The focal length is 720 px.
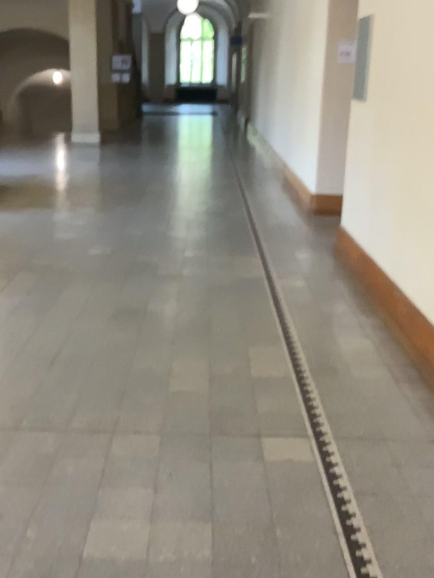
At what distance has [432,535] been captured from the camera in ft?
7.82

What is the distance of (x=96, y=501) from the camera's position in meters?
2.49

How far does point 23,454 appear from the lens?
277cm

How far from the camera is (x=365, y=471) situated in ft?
9.00

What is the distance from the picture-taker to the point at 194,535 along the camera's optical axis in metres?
2.33

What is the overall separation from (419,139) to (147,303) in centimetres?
191

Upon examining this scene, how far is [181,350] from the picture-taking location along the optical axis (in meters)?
3.88

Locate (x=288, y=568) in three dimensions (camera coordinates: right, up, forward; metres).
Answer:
(0.21, -0.84, 2.19)

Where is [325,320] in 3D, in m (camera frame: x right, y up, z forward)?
(0.66, -0.19, 4.41)

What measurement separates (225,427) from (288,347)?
1025mm

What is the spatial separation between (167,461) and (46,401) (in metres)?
0.75

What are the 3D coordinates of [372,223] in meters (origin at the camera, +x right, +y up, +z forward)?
(1.07, 0.45, 5.03)

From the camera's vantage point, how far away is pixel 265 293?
4.91m

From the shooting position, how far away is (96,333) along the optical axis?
4.08m

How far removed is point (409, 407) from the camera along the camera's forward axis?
129 inches
